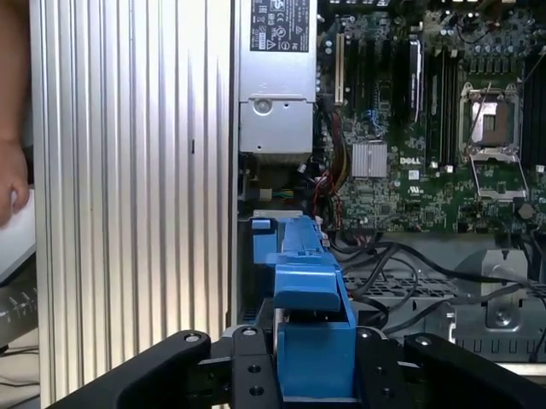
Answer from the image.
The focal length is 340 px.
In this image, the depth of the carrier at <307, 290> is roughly 10.6 centimetres.
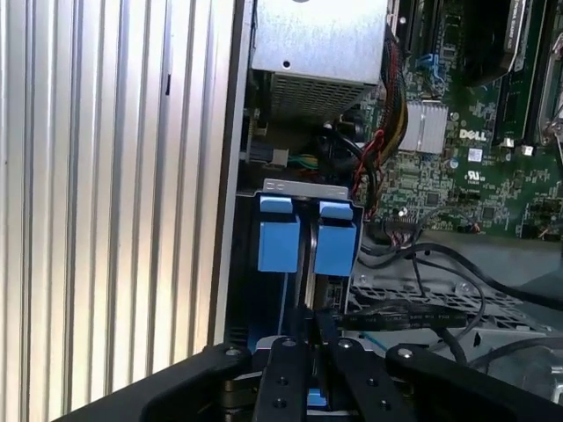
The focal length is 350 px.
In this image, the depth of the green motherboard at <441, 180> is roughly 32.6 centimetres.
